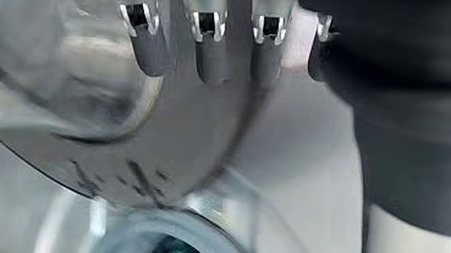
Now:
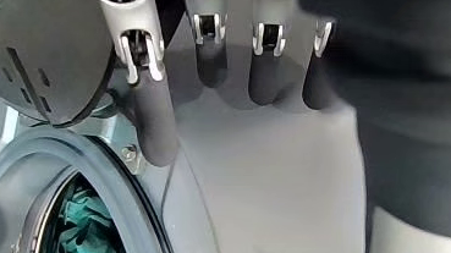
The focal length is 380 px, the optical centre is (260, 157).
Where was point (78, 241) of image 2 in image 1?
out of view
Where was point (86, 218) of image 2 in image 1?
out of view
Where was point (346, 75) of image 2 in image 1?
on the gripper
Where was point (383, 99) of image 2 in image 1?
on the gripper
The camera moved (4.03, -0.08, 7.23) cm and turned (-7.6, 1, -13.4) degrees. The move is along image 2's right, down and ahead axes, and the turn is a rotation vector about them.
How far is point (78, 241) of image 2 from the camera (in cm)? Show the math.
Same point in image 1: out of view, so can't triangulate
Estimated depth ≈ 45.1 cm
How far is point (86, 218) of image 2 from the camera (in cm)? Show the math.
Same point in image 1: out of view, so can't triangulate
Estimated depth ≈ 45.6 cm
